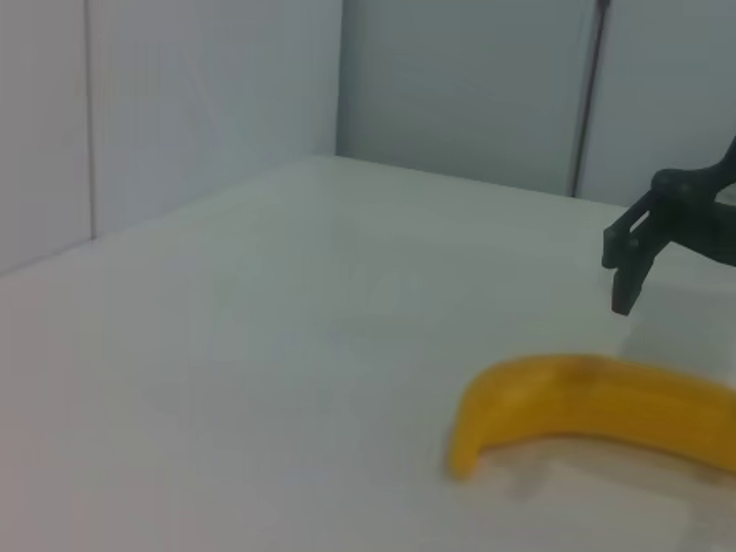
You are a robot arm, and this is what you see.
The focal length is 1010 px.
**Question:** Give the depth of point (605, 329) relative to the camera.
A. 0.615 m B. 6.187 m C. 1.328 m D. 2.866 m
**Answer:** A

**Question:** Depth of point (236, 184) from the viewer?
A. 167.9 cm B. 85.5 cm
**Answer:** B

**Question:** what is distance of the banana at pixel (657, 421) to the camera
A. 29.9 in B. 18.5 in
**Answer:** B

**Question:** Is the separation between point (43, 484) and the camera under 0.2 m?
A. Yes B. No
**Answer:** B

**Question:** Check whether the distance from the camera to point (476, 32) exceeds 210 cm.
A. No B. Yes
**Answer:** A

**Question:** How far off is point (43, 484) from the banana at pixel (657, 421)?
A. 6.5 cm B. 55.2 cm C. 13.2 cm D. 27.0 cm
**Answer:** D

